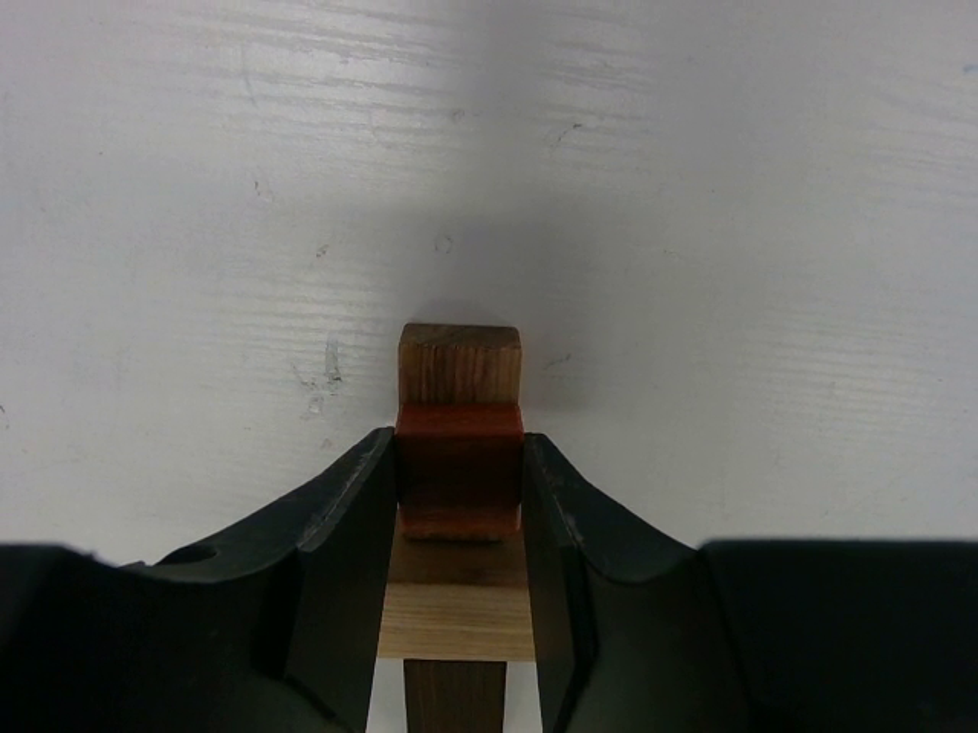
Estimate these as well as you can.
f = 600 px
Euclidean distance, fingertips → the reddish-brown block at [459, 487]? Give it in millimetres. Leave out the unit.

12

